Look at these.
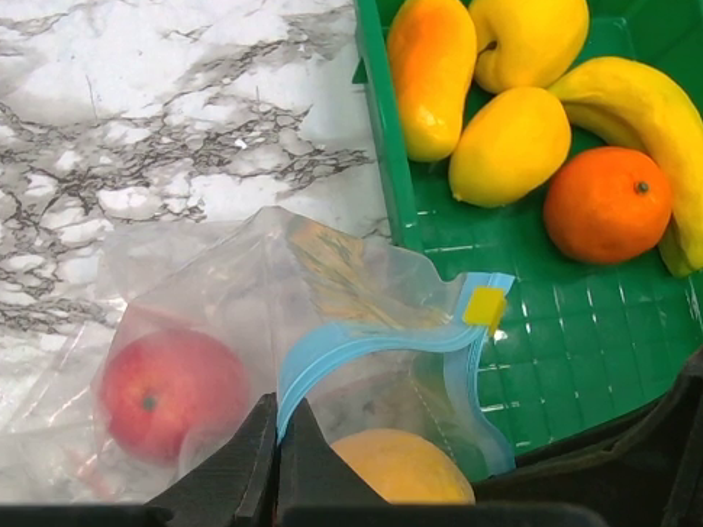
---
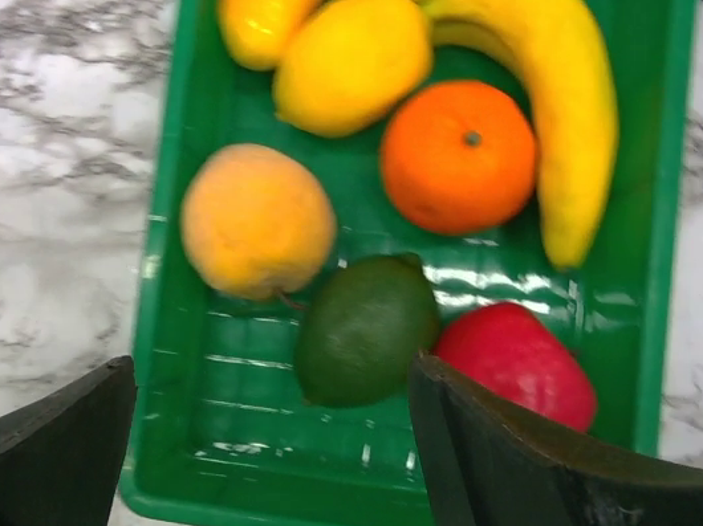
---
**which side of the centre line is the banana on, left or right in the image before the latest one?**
right

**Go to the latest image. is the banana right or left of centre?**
right

